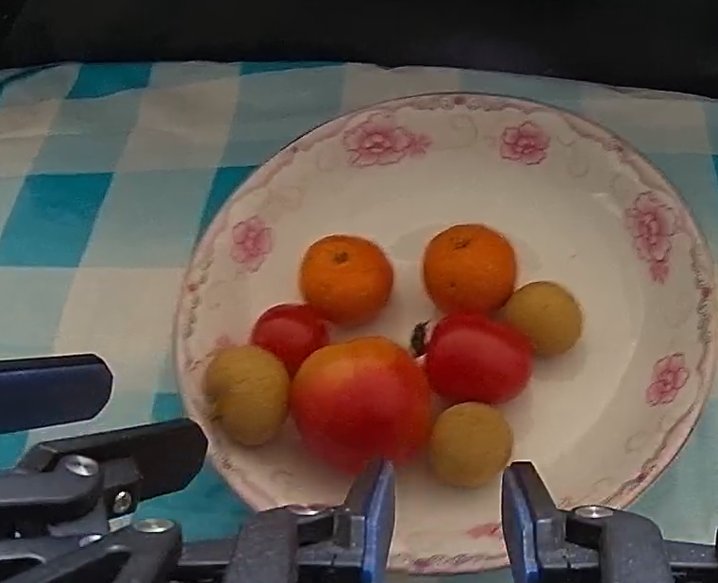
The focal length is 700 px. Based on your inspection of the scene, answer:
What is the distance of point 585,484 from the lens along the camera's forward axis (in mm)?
195

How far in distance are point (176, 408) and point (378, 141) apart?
13.1 centimetres

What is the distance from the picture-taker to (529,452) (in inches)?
8.54

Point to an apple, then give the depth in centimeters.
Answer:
(361, 402), 20.0 centimeters

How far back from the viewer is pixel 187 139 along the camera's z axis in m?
0.33

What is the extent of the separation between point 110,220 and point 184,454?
0.18m

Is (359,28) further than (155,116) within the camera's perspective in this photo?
No

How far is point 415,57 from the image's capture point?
32.1 cm

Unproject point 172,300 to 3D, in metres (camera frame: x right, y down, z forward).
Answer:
(-0.078, 0.003, 0.285)

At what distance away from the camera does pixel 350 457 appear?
205 mm

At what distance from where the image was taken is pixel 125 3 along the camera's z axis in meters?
0.33

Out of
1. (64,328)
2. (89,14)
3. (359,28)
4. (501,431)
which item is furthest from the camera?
(89,14)

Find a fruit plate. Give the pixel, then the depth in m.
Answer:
(657, 225), 0.230 m

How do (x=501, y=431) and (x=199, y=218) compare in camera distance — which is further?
(x=199, y=218)

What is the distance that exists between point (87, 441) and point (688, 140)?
0.855ft

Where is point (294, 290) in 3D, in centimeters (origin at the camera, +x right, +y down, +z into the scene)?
(-2.4, -0.1, 26.4)

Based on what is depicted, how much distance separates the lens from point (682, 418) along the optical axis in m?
0.19

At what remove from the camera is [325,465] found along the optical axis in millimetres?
223

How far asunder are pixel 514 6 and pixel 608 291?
132mm
